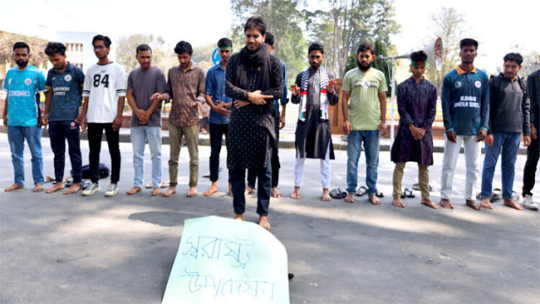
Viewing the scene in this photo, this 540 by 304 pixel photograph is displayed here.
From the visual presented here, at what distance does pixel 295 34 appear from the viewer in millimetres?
44562

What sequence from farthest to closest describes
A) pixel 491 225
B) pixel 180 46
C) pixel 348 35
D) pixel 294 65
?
1. pixel 294 65
2. pixel 348 35
3. pixel 180 46
4. pixel 491 225

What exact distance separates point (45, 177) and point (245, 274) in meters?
5.19

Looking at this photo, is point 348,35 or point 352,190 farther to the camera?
point 348,35

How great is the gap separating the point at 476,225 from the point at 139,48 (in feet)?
15.3

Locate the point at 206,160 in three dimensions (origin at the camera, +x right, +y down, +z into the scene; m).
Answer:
(-1.49, 0.19, 9.75)

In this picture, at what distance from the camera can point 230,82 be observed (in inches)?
163

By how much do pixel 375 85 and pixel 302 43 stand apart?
47.5 m

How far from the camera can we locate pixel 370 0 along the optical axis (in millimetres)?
36625

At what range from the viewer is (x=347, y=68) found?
1934 centimetres

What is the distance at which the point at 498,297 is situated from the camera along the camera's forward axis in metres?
2.88

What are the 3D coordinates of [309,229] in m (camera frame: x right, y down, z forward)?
(0.41, 0.80, 4.34)

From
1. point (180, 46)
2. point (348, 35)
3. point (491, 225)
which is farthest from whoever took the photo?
point (348, 35)

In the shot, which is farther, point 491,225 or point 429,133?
point 429,133

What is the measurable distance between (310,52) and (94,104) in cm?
295

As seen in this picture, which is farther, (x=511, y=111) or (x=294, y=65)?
(x=294, y=65)

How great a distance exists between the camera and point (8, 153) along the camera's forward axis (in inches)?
392

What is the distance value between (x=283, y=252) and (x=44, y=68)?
50183 mm

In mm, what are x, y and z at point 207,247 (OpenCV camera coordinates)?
(-451, 681, 3000)

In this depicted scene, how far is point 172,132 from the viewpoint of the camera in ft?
18.9

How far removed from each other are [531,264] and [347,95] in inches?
118

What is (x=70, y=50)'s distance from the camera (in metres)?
42.0

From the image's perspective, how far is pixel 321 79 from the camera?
18.3ft
